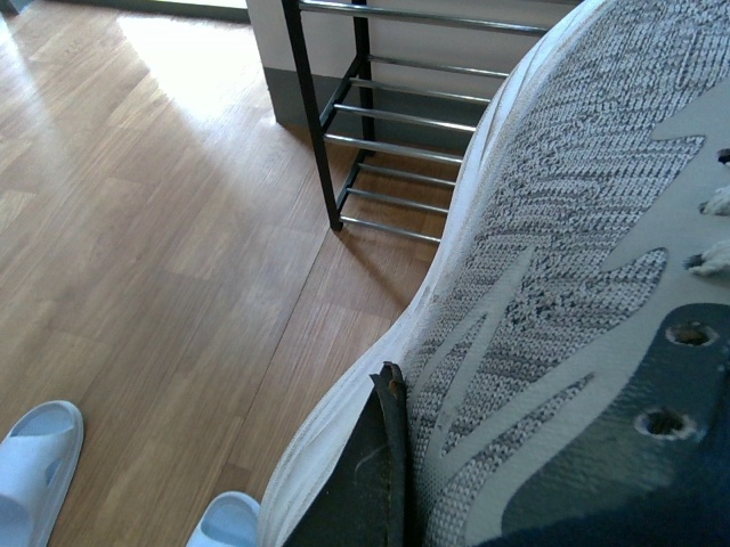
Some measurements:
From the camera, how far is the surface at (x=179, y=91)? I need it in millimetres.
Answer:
1016 mm.
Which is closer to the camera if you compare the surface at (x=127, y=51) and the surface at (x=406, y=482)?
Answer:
The surface at (x=406, y=482).
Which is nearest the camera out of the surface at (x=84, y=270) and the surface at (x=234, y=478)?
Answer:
The surface at (x=234, y=478).
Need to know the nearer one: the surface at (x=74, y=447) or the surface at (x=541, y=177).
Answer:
The surface at (x=541, y=177).
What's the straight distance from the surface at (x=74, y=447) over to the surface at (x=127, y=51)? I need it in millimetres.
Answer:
943 mm.
